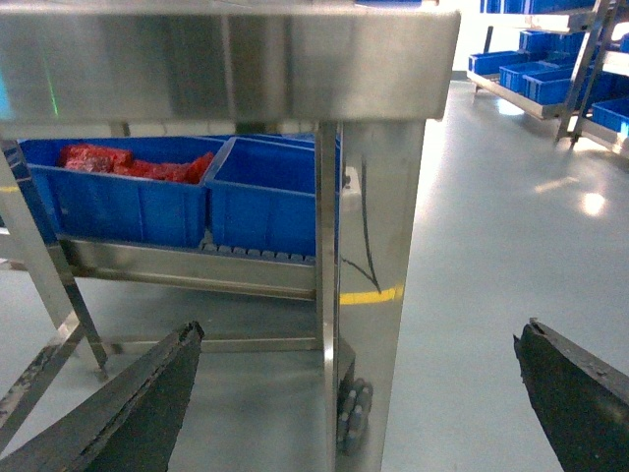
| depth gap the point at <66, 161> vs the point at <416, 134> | 85.8 cm |
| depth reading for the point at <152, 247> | 90.2 cm |
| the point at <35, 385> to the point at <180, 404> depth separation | 64.1 cm |
